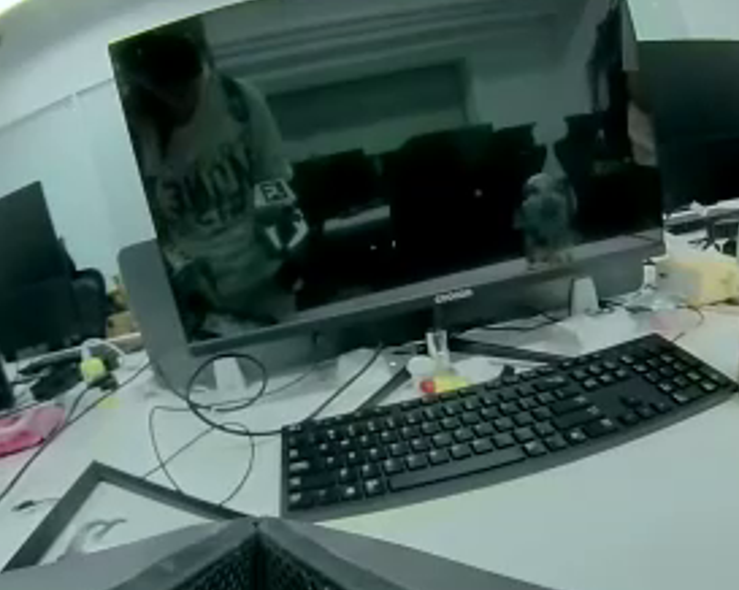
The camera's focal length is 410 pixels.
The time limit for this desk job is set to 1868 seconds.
1. what depth is the point at (431,285) at
No need to be exact. Tell me briefly.
464 millimetres, roughly.
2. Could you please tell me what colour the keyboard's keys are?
The keyboard's keys are black.
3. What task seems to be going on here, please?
It isn't clear, but the camera seems to be facing a computer desk, perhaps to handle or tidy something on it.
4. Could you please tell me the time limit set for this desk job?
The time limit is 1868 seconds.
5. Distance of the keyboard located at (510,418) from the lens? No need to be exact. Tell me briefly.
361 millimetres.
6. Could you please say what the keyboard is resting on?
On the white desk.
